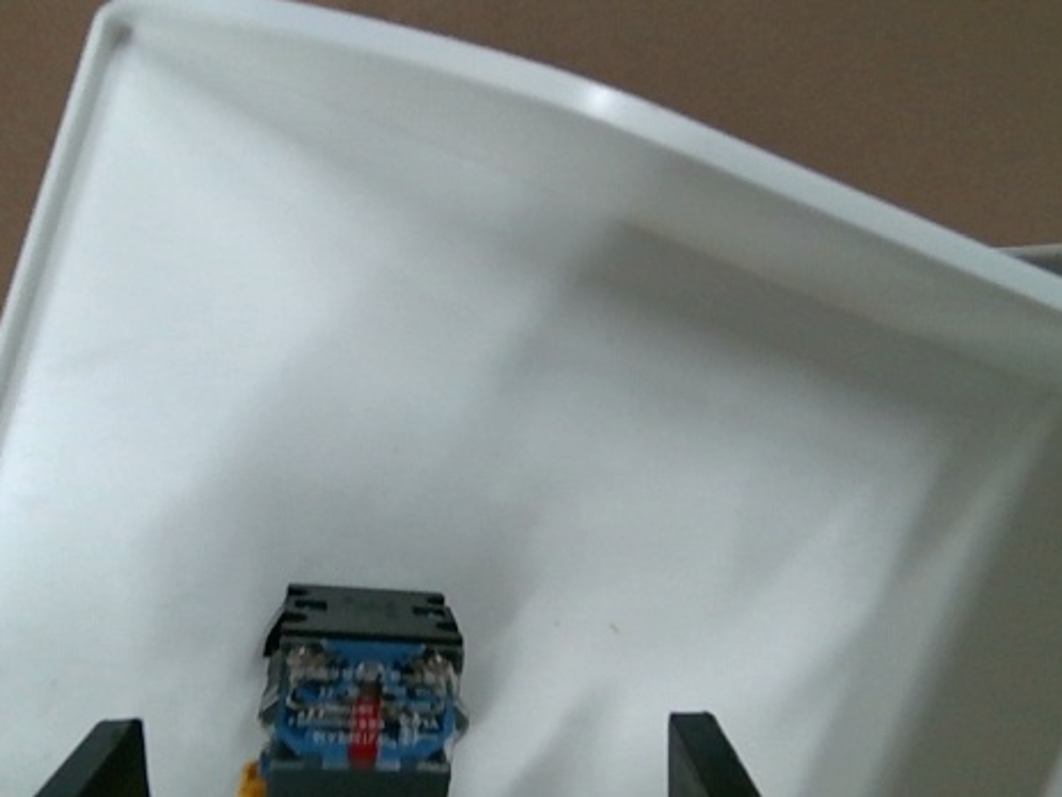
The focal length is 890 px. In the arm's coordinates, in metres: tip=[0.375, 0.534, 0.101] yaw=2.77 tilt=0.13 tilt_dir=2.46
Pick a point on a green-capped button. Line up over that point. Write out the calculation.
Green-capped button: pixel (362, 713)
Going straight down, the gripper lands at: (407, 729)
Gap right in the image ~ -0.008 m
Gap up in the image ~ 0.004 m
Image right, in the arm's axes = (cos(yaw), sin(yaw)) = (cos(2.77), sin(2.77)) = (-0.932, 0.363)
Image up, in the arm's axes = (-sin(yaw), cos(yaw)) = (-0.363, -0.932)
Move = gap right * image right + gap up * image up = -0.008 * (-0.932, 0.363) + 0.004 * (-0.363, -0.932) = (0.006, -0.007) m
New position = tip + move = (0.375, 0.534) + (0.006, -0.007) = (0.381, 0.527) m
Distance to move = sqrt(0.006**2 + (-0.007)**2) = 0.009 m
Lined up before the move (within 0.02 m)? 0.009 < 0.02, so yes
